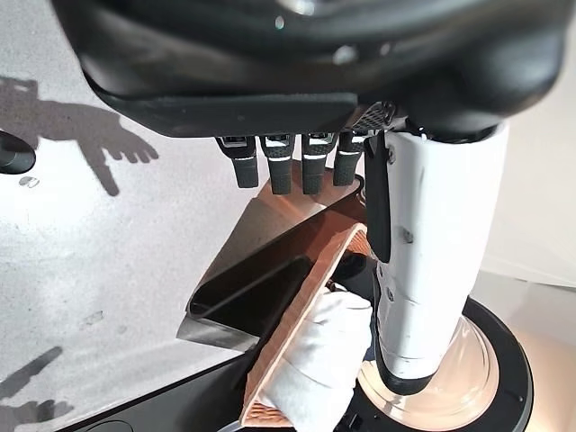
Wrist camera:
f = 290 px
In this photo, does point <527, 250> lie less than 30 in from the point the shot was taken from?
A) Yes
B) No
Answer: B)
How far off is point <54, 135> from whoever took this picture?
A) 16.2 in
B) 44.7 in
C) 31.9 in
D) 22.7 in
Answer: A)
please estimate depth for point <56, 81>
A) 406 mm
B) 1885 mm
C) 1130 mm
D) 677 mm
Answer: A)
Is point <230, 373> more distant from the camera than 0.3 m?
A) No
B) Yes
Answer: B)
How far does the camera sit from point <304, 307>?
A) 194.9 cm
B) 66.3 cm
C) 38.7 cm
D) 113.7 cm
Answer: C)
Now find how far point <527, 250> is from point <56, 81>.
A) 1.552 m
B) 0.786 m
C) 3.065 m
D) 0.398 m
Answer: A)
